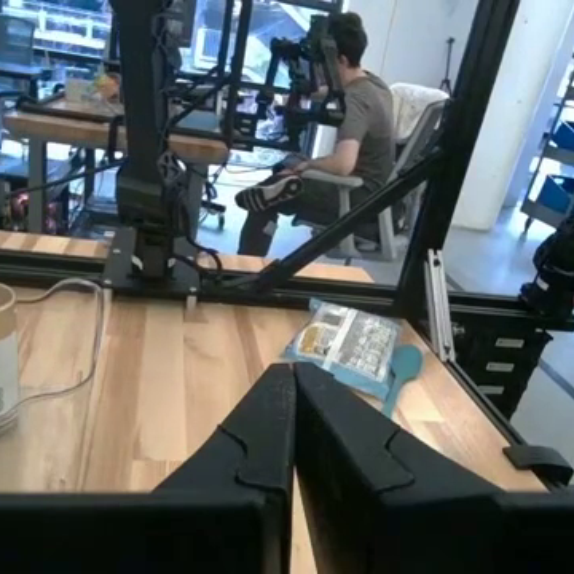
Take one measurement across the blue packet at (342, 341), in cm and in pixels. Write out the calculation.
Real span ≈ 10.0 cm
Edge pixels: (306, 325), (389, 362)
Span in the image = √((389 − 306)² + (362 − 325)²) = 91 px
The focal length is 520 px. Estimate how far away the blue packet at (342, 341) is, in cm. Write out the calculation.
Distance = focal length × real span / span in the image = 520 × 10.0 / 91 = 57.1 cm
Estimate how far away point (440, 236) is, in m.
0.689
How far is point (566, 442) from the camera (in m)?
1.961
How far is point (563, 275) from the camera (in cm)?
75.1
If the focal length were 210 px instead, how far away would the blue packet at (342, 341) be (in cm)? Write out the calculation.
Distance = focal length × real span / span in the image = 210 × 10.0 / 91 = 23.1 cm
